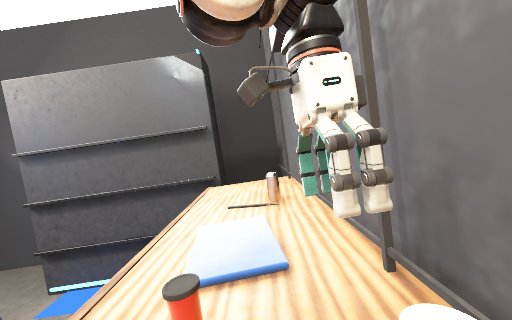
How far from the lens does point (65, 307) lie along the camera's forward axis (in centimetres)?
204.5

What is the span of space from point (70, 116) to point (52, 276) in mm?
1647

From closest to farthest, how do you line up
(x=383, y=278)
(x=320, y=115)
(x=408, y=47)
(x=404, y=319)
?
(x=320, y=115)
(x=404, y=319)
(x=408, y=47)
(x=383, y=278)

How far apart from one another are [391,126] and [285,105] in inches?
57.54

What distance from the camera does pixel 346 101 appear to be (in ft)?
0.74

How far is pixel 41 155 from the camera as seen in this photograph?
2.21 m

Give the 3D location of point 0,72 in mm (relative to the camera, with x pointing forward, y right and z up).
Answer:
(2974, -3395, 1163)

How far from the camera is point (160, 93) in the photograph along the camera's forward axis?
2.19 m

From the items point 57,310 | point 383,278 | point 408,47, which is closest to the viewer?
point 408,47

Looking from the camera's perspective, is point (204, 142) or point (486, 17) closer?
point (486, 17)

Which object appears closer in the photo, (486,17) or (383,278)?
(486,17)

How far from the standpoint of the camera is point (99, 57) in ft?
9.77

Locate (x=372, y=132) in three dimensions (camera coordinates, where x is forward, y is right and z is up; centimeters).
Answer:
(18.7, 9.8, 2.3)

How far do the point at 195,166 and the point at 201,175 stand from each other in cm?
10.8

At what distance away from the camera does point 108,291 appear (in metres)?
0.59

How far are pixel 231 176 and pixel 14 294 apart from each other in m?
2.69

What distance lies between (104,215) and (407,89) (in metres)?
2.67

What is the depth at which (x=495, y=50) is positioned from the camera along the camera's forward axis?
28.8 cm

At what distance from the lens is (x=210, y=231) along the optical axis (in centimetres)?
86.5

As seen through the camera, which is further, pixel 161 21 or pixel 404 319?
pixel 161 21

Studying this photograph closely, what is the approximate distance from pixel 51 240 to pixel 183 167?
1541mm

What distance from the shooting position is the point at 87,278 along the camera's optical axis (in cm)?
230.2

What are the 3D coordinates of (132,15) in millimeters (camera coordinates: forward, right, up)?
(2948, -1626, 1903)
